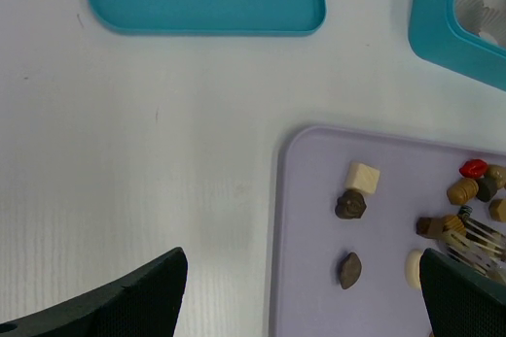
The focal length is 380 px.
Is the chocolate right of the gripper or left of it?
Right, I think.
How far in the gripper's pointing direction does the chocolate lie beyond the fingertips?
182 mm forward.
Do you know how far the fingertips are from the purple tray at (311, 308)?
About 200 mm.
